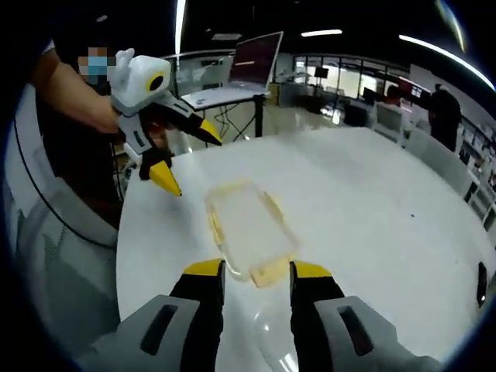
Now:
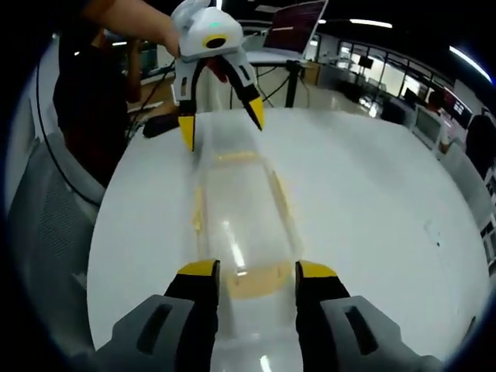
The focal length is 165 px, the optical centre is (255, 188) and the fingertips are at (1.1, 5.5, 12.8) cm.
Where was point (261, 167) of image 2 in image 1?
[252, 190]
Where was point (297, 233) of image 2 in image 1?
[293, 233]
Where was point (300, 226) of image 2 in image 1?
[295, 227]
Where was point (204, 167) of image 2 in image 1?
[205, 197]
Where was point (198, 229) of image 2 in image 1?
[219, 244]
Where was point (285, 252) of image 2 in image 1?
[288, 247]
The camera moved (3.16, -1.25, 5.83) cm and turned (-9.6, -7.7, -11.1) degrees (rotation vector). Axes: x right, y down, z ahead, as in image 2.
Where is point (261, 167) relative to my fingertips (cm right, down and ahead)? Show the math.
Same point in image 1: (252, 190)
Lens distortion: small
Without the rotation = (252, 190) rotated by (9.6, 7.7, 11.1) degrees = (277, 164)
Shift in x = 277 - 261 = 16 px
Pixels from centre = 277 - 255 = 22 px
Depth = (focal length * move right - pixels from centre * move ahead) / shift = (165 * 3.16 - 22 * 5.83) / 16 = (521.4 - 128.26) / 16 = 393.14 / 16 = 24.6 cm
Right of the camera = (x - centre x) * depth / focal length = (261 - 255) * 24.6 / 165 = 0.9 cm
Down from the camera = (y - centre y) * depth / focal length = (167 - 188) * 24.6 / 165 = -3.1 cm
Offset = (right, down, depth) - fingertips = (0.9, -3.1, 24.6) - (1.1, 5.5, 12.8) = (-0.2, -8.6, 11.8) cm
Is that point where the fingertips would close? no
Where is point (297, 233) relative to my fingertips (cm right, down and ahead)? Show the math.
Same point in image 1: (293, 233)
Lens distortion: small
Without the rotation = (293, 233) rotated by (9.6, 7.7, 11.1) degrees = (308, 214)
Shift in y = 214 - 233 = -19 px
Pixels from centre = 214 - 188 = 26 px
Depth = (focal length * move down - pixels from centre * move ahead) / shift = (165 * (-1.25) - 26 * 5.83) / (-19) = (-206.25 - 151.58) / (-19) = -357.83 / (-19) = 18.8 cm
Right of the camera ≈ 5.1 cm
Down from the camera ≈ 5.4 cm
Offset = (right, down, depth) - fingertips = (5.1, 5.4, 18.8) - (1.1, 5.5, 12.8) = (4.0, -0.1, 6.0) cm
Is that point where the fingertips would close? no
